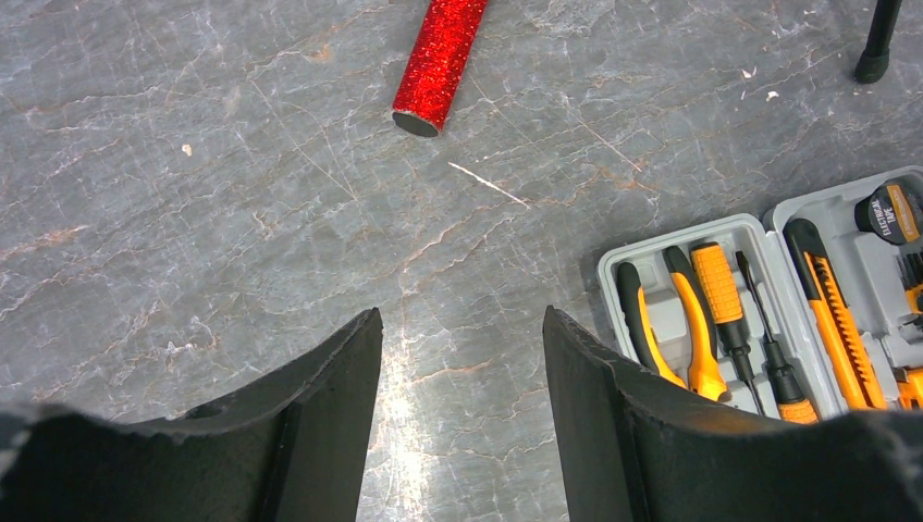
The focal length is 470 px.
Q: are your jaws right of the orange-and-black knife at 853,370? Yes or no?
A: No.
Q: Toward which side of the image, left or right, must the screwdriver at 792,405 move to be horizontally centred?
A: Left.
